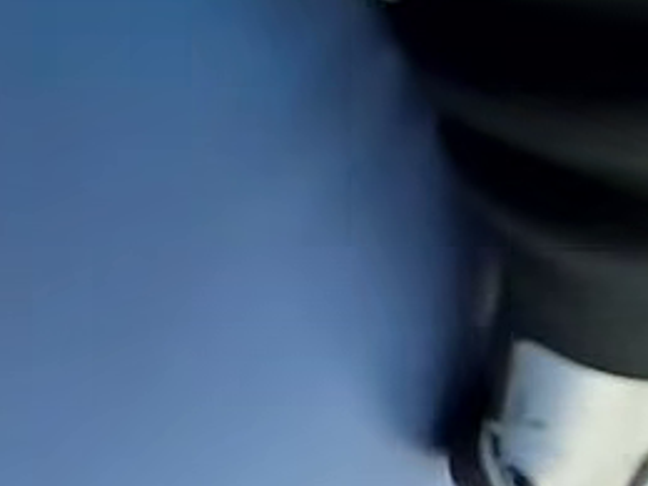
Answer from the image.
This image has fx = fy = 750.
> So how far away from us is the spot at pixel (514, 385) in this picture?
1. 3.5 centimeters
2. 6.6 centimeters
2
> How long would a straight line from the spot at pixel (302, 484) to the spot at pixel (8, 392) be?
2.8 centimeters
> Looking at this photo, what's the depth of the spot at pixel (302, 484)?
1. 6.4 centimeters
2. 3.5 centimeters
1
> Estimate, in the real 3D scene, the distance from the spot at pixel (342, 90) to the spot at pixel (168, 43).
1.4 centimeters
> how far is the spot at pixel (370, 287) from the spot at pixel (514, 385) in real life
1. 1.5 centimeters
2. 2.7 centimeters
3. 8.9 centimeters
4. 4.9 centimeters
1
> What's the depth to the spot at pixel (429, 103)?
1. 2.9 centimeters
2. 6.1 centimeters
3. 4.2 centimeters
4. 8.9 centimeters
2
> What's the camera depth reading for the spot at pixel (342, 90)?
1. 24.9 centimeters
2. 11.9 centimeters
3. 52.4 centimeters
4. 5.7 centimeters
4
